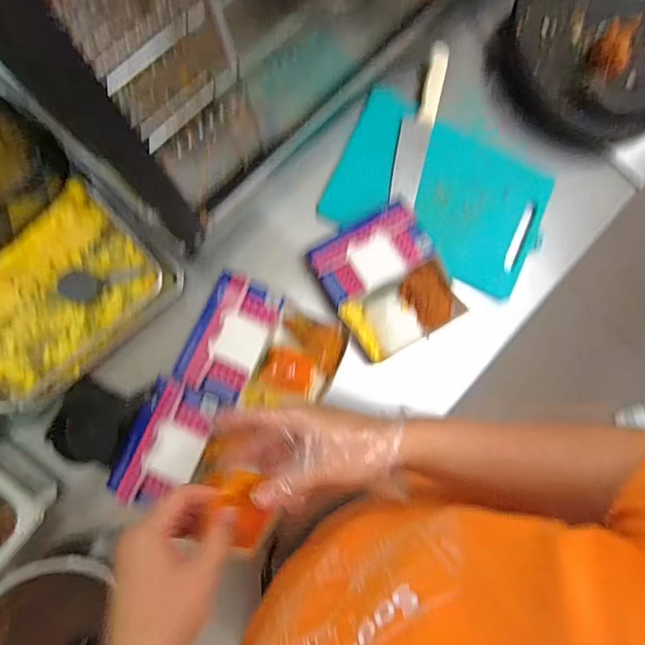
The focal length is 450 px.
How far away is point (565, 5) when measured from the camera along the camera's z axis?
2.542 feet

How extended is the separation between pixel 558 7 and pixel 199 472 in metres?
0.951

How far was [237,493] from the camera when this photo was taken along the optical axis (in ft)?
1.401

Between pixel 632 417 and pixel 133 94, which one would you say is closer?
pixel 133 94

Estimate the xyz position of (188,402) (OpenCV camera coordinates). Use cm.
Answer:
(-19.0, 11.4, 64.2)

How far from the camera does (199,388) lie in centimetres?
64.8

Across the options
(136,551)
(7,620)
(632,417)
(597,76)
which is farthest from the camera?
(632,417)

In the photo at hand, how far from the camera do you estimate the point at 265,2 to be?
61.1cm

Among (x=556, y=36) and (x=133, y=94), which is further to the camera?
(x=556, y=36)

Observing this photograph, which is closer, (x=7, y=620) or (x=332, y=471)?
(x=332, y=471)

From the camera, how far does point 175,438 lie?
63.3 cm

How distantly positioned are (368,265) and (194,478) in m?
0.397

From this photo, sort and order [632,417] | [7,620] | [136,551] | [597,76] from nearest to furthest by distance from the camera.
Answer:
[136,551], [7,620], [597,76], [632,417]

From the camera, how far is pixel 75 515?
0.745 metres

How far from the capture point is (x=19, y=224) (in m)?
0.641

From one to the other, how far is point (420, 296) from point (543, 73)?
17.68 inches

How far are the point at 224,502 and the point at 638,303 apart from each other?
1.913 metres

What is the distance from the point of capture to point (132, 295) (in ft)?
2.217

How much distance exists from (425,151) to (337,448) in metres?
0.556

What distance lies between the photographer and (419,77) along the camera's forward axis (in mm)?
776

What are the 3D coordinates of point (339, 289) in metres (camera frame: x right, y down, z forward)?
(0.026, -0.050, 0.687)

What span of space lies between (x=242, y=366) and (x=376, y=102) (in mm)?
490

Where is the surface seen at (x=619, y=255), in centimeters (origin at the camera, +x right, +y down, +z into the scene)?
(121.8, -27.6, 186.2)
